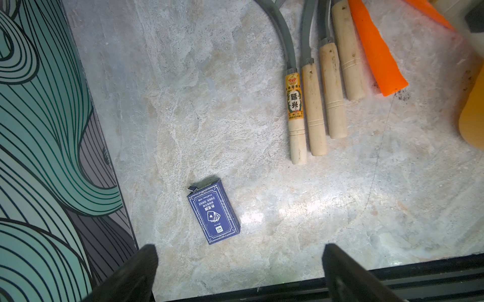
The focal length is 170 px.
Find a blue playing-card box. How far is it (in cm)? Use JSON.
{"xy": [209, 200], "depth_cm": 28.6}
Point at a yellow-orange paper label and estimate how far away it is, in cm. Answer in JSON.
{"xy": [293, 83], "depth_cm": 25.0}
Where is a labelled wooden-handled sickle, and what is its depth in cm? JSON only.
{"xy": [350, 58], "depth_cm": 23.7}
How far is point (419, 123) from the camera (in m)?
0.26
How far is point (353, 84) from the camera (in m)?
0.24
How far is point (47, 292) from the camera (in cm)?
23.5
